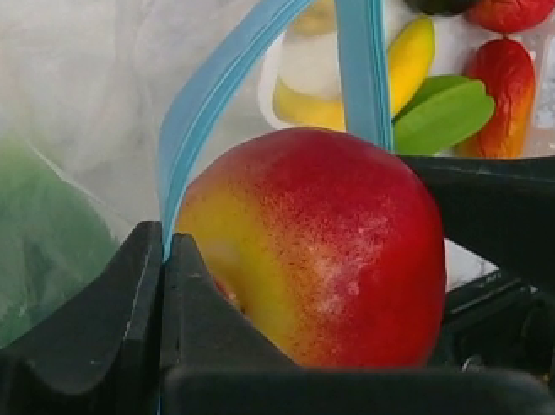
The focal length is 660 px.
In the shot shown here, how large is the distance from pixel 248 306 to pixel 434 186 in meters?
0.069

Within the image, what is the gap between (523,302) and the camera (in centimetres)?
64.4

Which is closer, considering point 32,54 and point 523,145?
point 32,54

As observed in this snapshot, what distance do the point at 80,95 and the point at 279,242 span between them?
0.247 meters

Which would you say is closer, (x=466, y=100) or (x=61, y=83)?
(x=61, y=83)

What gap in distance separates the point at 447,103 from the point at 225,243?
0.375m

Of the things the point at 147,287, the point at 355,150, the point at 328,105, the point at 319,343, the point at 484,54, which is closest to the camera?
the point at 147,287

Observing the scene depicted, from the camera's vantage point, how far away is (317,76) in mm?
481

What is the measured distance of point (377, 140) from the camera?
19.4 centimetres

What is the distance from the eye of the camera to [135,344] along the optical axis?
0.270 ft

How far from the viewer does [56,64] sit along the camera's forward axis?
356 mm

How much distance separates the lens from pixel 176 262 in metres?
0.119

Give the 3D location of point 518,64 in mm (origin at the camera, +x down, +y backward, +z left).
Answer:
(-112, -535, -186)

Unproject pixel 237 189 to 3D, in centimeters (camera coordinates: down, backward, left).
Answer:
(-0.4, -16.0, 1.0)

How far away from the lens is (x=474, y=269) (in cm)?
60.9

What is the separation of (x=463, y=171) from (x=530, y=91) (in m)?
0.388

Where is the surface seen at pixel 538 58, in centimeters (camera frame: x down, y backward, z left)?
(-12.2, -56.0, -21.1)

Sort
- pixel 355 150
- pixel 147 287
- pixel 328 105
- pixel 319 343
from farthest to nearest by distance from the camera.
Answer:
pixel 328 105 > pixel 355 150 > pixel 319 343 > pixel 147 287

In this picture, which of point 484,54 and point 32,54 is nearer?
point 32,54

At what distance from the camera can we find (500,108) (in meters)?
0.528

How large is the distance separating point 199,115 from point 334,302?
5.1 centimetres

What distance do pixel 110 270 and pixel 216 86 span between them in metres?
0.045

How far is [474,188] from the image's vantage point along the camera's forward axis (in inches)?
7.33
